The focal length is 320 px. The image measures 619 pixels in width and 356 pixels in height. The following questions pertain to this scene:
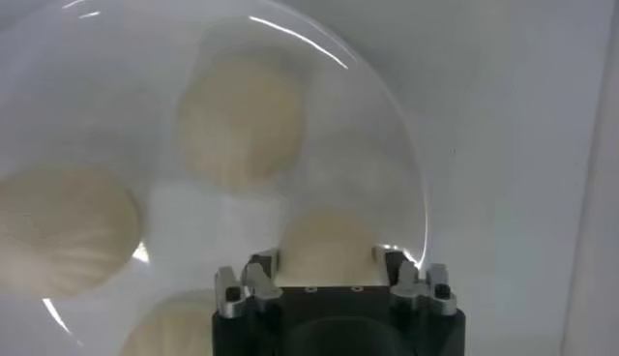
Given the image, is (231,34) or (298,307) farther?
(231,34)

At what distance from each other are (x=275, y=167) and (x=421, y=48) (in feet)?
0.486

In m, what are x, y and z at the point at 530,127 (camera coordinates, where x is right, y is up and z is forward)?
(0.192, 0.048, 0.281)

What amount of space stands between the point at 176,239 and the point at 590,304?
1.230 feet

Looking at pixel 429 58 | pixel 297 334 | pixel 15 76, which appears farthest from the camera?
pixel 429 58

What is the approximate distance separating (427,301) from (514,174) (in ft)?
0.627

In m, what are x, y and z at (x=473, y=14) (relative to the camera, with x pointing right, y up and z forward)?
(0.130, 0.135, 0.258)

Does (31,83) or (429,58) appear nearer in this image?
(31,83)

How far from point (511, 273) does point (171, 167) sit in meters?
0.306

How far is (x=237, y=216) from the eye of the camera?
0.248 m

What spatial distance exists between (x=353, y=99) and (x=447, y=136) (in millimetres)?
89

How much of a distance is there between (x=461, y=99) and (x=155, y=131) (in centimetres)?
23.6

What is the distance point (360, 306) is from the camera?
150 mm

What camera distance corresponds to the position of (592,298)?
296 mm

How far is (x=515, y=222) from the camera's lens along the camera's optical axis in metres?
0.288

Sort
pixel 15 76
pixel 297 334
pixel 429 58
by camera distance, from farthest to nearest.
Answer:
pixel 429 58 > pixel 15 76 > pixel 297 334

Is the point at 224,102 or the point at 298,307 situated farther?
the point at 224,102

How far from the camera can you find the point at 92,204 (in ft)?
0.696

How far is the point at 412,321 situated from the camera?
14.3cm

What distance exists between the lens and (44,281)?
0.598 feet

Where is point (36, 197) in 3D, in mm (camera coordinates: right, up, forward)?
(-164, -10, 188)

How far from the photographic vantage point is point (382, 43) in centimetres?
24.3

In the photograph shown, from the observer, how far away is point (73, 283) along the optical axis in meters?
0.188
